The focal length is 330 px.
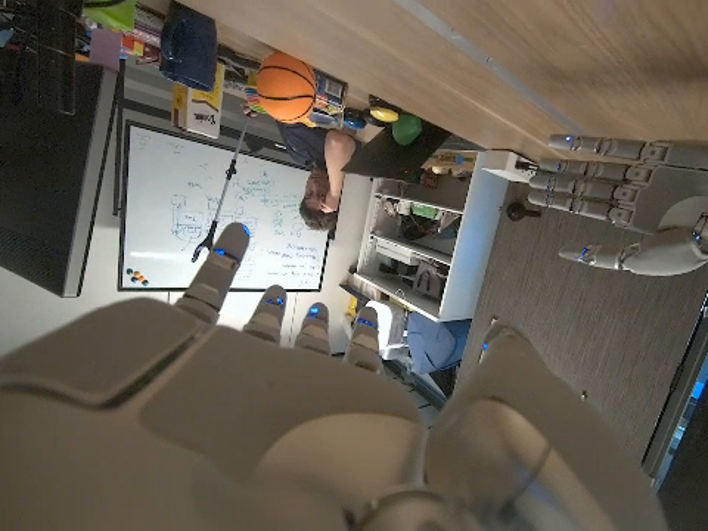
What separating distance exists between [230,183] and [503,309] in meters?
1.59

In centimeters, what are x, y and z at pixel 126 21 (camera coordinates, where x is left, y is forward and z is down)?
(34.9, 54.2, -34.8)

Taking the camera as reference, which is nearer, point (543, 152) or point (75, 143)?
point (75, 143)

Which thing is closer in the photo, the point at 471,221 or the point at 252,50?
the point at 252,50

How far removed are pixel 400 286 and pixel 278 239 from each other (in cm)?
83.8

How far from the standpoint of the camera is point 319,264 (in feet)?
7.34

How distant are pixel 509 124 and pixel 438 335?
4.233 feet

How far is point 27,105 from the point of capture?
0.62m

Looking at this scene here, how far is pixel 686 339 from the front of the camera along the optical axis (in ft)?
3.82

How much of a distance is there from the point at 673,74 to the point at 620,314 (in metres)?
1.33

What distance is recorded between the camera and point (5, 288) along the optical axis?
1702mm

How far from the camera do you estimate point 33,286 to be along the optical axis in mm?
1749

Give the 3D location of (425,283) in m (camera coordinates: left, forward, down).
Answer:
(-0.445, 1.965, 0.106)

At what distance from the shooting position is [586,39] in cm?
28.7

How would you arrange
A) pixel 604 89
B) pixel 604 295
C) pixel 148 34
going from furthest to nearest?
pixel 604 295 → pixel 148 34 → pixel 604 89

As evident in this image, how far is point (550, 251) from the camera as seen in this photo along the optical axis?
1.48m

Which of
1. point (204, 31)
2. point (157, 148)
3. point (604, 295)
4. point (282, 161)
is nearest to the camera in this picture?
point (204, 31)

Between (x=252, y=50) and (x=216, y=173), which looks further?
(x=216, y=173)

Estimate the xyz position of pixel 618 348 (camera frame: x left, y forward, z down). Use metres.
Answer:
(-1.125, 1.297, 0.327)

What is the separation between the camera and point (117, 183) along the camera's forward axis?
1.62m

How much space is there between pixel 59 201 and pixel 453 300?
1522 millimetres

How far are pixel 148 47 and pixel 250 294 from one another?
1.68 meters

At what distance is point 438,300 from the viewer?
6.220ft
